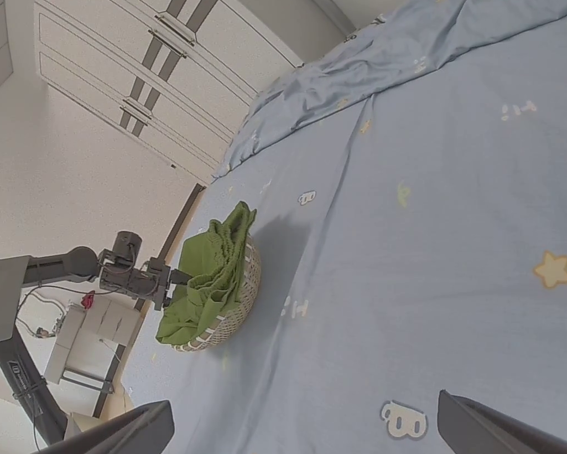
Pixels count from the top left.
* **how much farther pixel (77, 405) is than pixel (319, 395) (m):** 2.11
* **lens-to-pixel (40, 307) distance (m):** 2.44
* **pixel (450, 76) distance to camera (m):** 0.46
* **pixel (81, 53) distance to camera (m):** 1.50
